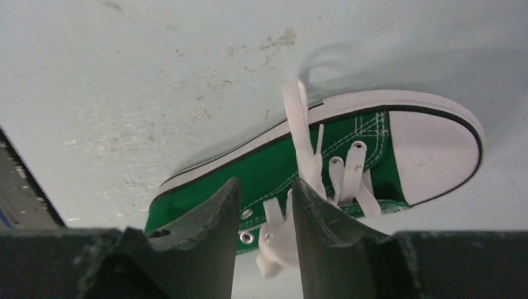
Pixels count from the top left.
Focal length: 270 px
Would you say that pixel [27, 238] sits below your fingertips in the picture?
Yes.
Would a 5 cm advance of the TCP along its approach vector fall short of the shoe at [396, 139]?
No.
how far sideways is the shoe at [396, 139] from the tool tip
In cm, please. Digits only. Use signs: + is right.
8.1
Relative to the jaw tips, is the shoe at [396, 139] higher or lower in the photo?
Higher.
